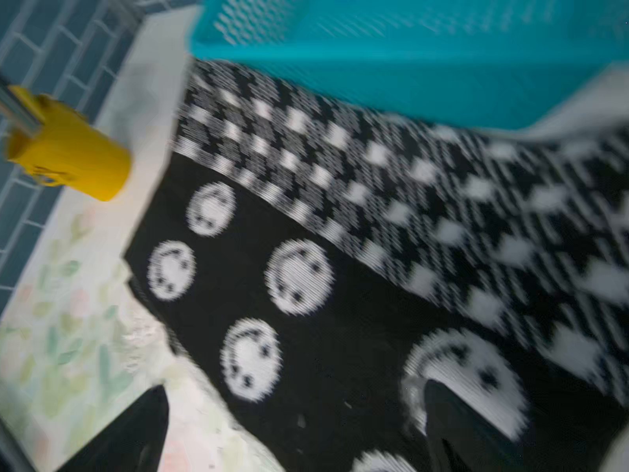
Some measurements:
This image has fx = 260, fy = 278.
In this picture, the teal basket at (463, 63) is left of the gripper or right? right
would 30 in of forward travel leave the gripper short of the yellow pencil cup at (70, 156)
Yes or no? no
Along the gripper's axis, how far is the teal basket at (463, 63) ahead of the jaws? about 4.7 in
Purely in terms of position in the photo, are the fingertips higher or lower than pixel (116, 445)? higher
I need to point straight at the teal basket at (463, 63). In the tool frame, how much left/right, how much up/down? right: 4.1 in and up: 4.2 in
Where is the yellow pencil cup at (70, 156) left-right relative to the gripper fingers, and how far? left: 11.8 in
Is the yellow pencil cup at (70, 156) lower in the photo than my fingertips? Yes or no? no
